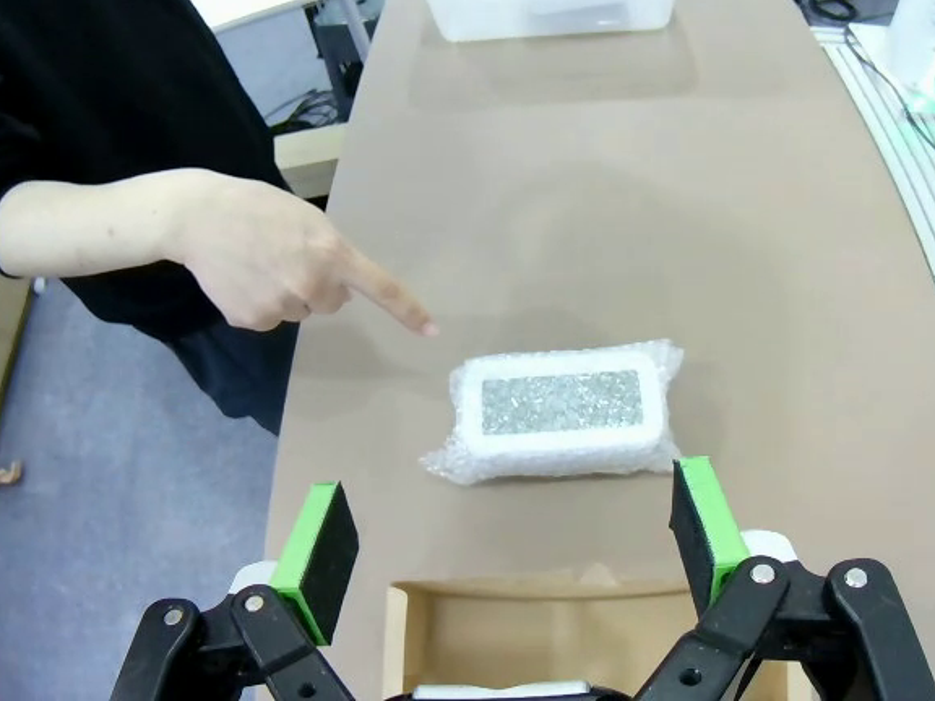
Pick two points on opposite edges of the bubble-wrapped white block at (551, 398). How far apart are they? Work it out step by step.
Real span ≈ 8.8 cm
Endpoints: (548, 352), (557, 477)
Span in the image = √((557 − 548)² + (477 − 352)²) = 125 px
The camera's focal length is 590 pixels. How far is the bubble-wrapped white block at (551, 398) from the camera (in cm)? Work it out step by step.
Depth = focal length × real span ÷ span in the image = 590 × 8.8 ÷ 125 = 41.5 cm
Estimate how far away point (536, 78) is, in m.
0.647
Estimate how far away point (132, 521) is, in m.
1.432
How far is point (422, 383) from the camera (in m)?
0.479
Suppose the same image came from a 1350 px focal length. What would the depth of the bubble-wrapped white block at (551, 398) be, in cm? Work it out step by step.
Depth = focal length × real span ÷ span in the image = 1350 × 8.8 ÷ 125 = 95.0 cm
